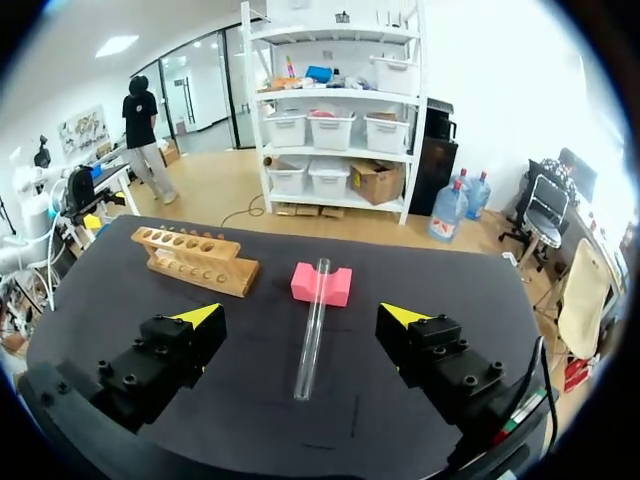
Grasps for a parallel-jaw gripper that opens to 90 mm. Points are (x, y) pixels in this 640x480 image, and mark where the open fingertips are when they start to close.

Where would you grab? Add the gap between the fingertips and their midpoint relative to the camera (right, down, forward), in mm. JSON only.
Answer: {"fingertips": [[289, 292], [351, 298]], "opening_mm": 90, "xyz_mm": [18, 91, 296]}

